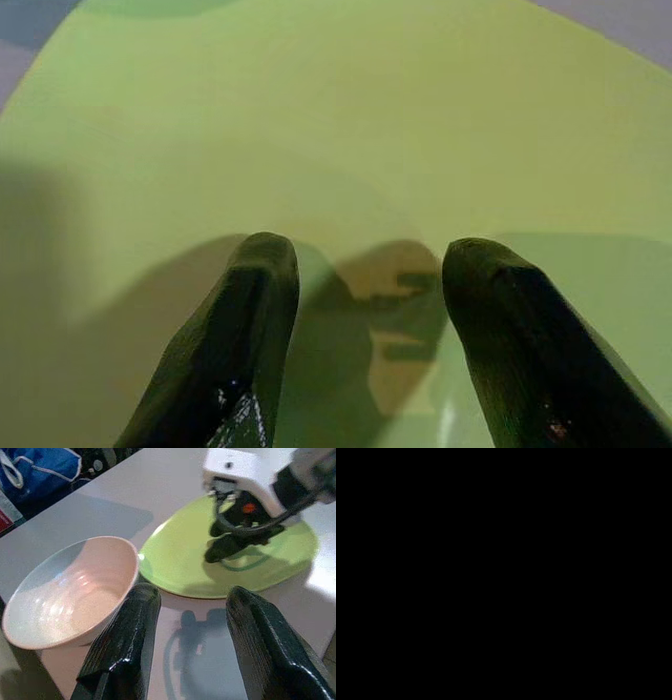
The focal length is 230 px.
<question>From the camera, how far is point (247, 581)? In cm, please. Leave out the unit.</question>
<answer>24</answer>
<question>From the camera, how far is the bowl seen at (71, 592)? In cm, please. Leave out the unit.</question>
<answer>31</answer>
<question>From the camera, how far is point (0, 482)? In cm, please. Leave out the unit.</question>
<answer>62</answer>
<question>From the camera, how far is point (162, 545)? In cm, please. Leave out the unit.</question>
<answer>33</answer>
